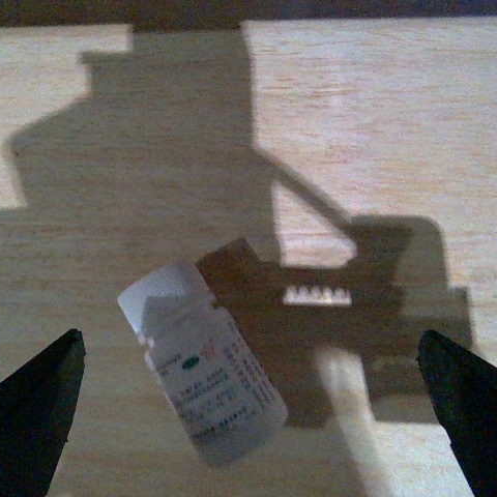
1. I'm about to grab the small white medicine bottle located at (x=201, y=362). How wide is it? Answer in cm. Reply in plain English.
The physical width of the small white medicine bottle located at (x=201, y=362) comes out to 2.5 cm.
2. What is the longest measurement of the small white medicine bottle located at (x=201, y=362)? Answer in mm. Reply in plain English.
Judging from the image, the small white medicine bottle located at (x=201, y=362) is about 53 mm long.
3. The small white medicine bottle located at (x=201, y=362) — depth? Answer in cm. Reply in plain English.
The small white medicine bottle located at (x=201, y=362) is at a depth of 10.7 cm.
